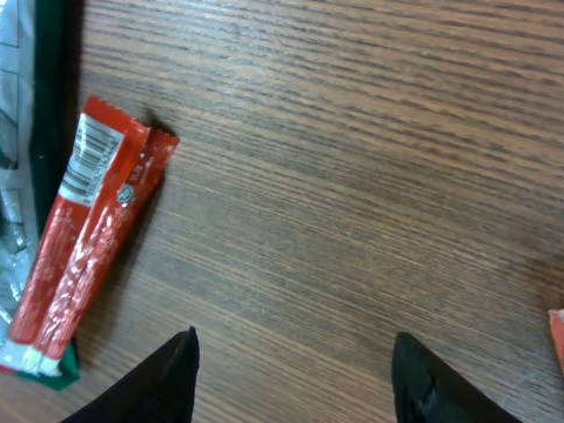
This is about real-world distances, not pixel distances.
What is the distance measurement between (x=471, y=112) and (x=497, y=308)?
0.060m

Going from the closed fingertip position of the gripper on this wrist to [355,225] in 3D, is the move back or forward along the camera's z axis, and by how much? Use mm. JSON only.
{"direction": "forward", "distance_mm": 31}

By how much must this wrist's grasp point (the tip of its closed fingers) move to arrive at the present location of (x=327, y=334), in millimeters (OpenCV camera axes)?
(14, 11, 46)

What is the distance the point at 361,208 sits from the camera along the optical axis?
0.405 feet

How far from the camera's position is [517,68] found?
0.319ft

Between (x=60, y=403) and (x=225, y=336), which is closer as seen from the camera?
(x=225, y=336)

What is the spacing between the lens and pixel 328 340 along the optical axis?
141mm

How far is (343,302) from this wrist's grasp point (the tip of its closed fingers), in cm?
4.4

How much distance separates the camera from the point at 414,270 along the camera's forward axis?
12.2 cm

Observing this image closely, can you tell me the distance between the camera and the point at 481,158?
4.17 inches

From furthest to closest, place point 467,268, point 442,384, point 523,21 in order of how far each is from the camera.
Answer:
point 467,268 → point 523,21 → point 442,384

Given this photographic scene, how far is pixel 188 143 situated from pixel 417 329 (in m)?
0.105

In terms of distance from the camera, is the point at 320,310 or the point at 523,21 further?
the point at 320,310

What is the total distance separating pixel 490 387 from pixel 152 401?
109mm

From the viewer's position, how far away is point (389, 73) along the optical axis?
110 millimetres

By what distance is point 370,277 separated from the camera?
12.8 cm

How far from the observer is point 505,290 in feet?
0.369

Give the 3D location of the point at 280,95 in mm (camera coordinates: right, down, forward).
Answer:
(0, -38, 124)

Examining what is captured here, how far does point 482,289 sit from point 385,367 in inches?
1.76

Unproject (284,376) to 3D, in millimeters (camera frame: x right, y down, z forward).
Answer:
(1, 67, 154)

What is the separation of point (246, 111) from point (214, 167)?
2.4 cm

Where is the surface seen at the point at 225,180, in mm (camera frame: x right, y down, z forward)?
(-21, -11, 141)

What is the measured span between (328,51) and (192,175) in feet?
0.220

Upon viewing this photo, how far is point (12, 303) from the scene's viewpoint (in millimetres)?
196

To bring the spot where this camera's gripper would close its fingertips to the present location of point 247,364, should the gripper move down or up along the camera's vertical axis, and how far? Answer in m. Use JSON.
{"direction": "down", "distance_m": 0.029}

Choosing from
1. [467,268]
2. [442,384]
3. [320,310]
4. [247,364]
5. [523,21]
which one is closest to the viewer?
[442,384]

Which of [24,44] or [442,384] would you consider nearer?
[442,384]
